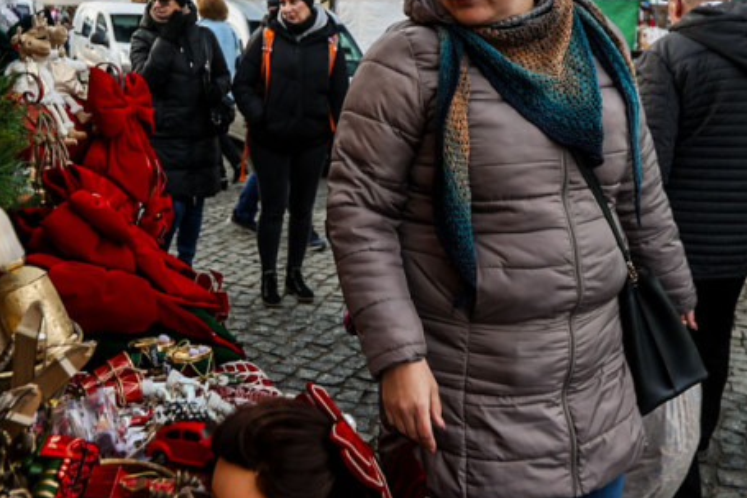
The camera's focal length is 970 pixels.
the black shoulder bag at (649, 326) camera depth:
4.5 ft
